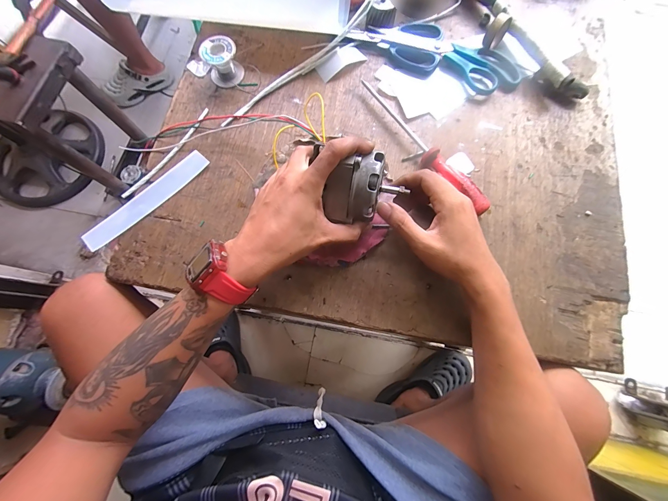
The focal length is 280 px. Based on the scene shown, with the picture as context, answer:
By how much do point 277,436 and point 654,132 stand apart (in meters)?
2.40

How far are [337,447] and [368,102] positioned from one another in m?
0.49

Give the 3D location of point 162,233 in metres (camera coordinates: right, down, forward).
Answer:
(-0.225, -0.023, 0.372)

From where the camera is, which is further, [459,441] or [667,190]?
[667,190]

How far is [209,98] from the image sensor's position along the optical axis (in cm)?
42.9

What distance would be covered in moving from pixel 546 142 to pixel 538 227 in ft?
0.44

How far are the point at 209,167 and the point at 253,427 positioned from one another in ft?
1.23

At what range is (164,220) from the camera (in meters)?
0.38

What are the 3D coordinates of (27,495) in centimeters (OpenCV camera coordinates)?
(-22.3, 17.8, 20.6)

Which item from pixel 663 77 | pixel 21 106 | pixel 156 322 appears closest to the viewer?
pixel 156 322

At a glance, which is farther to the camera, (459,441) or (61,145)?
(61,145)

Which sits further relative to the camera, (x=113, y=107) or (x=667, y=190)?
(x=667, y=190)

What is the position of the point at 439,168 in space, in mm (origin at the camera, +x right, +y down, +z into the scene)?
(138, -107, 371)

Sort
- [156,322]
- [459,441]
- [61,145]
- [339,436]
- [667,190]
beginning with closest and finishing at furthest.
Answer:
1. [156,322]
2. [459,441]
3. [339,436]
4. [61,145]
5. [667,190]

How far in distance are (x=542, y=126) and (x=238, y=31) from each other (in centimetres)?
49.4

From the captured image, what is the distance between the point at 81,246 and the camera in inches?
41.68

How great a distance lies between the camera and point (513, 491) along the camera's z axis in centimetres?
26.7

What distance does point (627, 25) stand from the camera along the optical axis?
4.833ft

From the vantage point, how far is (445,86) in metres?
0.43

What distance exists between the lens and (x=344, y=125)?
1.360ft

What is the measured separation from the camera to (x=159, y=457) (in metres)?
0.35

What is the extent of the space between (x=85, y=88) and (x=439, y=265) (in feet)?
3.54

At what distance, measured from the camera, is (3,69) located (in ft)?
2.25
